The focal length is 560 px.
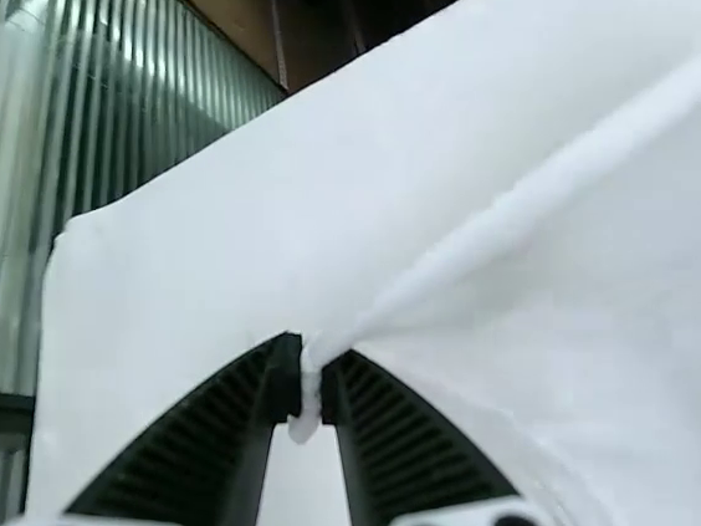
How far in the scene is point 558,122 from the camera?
14.00 inches

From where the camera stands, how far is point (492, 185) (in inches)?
14.38

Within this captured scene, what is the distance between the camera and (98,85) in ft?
3.416

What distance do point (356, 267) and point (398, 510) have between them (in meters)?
0.320

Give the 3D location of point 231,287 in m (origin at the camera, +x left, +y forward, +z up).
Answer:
(0.099, 0.466, -0.021)

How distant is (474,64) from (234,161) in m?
0.233

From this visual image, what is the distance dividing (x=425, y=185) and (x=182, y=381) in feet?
0.834

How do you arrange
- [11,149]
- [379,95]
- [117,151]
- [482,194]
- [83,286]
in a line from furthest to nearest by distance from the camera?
[117,151] → [11,149] → [83,286] → [379,95] → [482,194]

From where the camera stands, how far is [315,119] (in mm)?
480

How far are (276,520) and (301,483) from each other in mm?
30

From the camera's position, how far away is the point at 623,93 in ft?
1.113

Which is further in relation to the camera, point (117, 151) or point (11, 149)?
point (117, 151)

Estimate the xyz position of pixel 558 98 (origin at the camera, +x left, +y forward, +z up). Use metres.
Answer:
(-0.131, 0.361, 0.104)

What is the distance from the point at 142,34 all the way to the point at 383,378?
1310 millimetres

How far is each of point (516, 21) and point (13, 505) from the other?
2.170ft

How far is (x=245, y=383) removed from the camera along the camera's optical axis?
0.115m

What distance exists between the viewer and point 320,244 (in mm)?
428

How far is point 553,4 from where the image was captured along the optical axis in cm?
38.9

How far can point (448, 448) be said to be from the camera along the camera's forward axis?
0.095 meters

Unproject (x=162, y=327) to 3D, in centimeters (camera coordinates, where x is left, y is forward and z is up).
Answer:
(16.9, 49.9, -5.8)

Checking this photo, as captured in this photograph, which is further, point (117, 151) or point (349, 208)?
point (117, 151)

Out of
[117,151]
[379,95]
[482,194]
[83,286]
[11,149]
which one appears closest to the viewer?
[482,194]

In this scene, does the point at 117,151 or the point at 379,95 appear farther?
the point at 117,151
